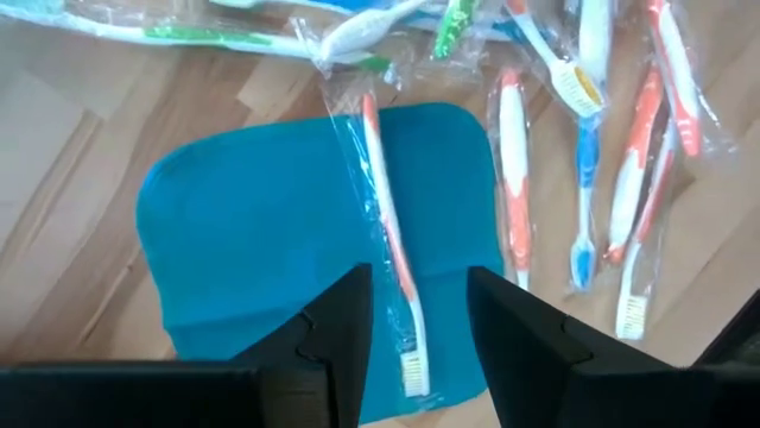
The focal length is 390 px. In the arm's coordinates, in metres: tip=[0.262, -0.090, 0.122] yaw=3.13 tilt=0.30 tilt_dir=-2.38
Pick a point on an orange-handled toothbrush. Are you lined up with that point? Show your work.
Orange-handled toothbrush: pixel (393, 237)
Spot straight below the gripper: (357, 223)
Offset right in the picture ≈ 0.019 m
Offset up in the picture ≈ -0.008 m
Picture right, in the arm's axes = (cos(yaw), sin(yaw)) = (cos(3.13), sin(3.13)) = (-1.000, 0.012)
Picture up, in the arm's axes = (-sin(yaw), cos(yaw)) = (-0.012, -1.000)
Move = offset right · picture right + offset up · picture up = 0.019 · (-1.000, 0.012) + (-0.008) · (-0.012, -1.000) = (-0.019, 0.008) m
Goal = tip + move = (0.262, -0.090) + (-0.019, 0.008) = (0.243, -0.082) m
Length of the move = √((-0.019)² + 0.008²) = 0.021 m
Lined up (within 0.02 m)? 0.021 ≥ 0.02, so no
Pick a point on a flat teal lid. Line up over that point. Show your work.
Flat teal lid: pixel (257, 226)
Spot straight below the gripper: (357, 223)
Offset right in the picture ≈ -0.056 m
Offset up in the picture ≈ -0.001 m
Picture right, in the arm's axes = (cos(yaw), sin(yaw)) = (cos(3.13), sin(3.13)) = (-1.000, 0.012)
Picture up, in the arm's axes = (-sin(yaw), cos(yaw)) = (-0.012, -1.000)
Move = offset right · picture right + offset up · picture up = -0.056 · (-1.000, 0.012) + (-0.001) · (-0.012, -1.000) = (0.056, 0.000) m
Goal = tip + move = (0.262, -0.090) + (0.056, 0.000) = (0.318, -0.090) m
Length of the move = √(0.056² + 0.000²) = 0.056 m
Lined up before the move (within 0.02 m)? 0.056 ≥ 0.02, so no
